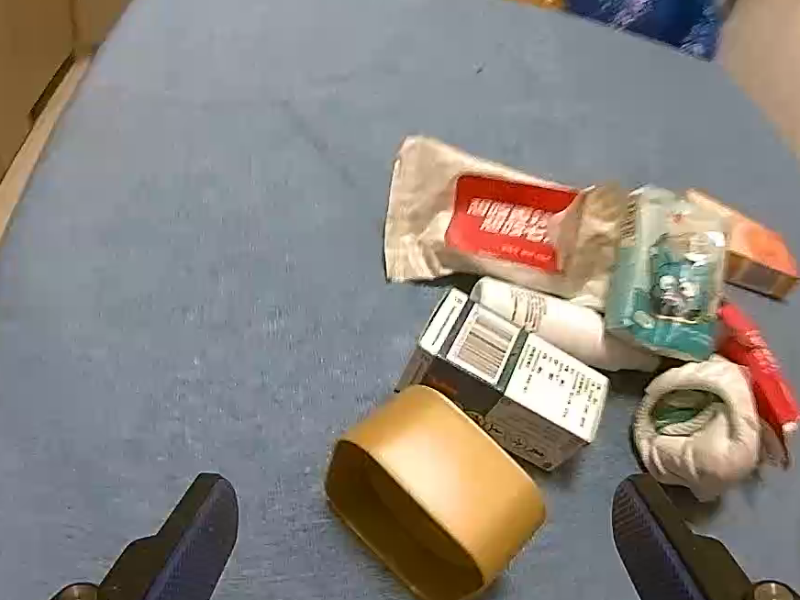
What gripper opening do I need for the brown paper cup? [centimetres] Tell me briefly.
Just about 6.0 centimetres.
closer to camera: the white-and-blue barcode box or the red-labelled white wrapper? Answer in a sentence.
The white-and-blue barcode box sits closer.
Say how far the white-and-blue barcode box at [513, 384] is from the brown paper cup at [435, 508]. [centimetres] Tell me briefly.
7.6 centimetres or so.
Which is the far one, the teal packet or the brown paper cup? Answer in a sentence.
The teal packet is further.
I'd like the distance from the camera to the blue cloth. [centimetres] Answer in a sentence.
I'd say 28.7 centimetres.
